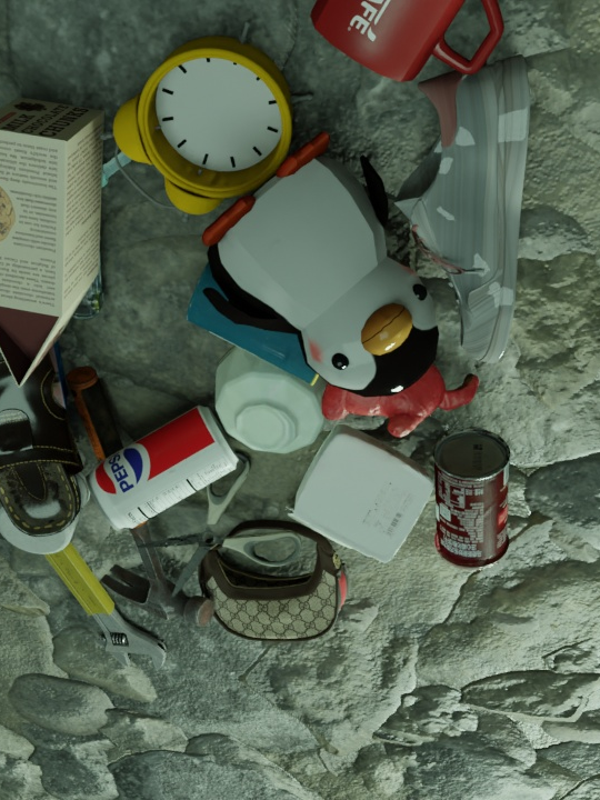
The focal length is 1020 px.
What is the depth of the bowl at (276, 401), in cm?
92.9
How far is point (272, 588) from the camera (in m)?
1.07
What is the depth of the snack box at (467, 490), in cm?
95.5
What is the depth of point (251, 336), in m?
0.82
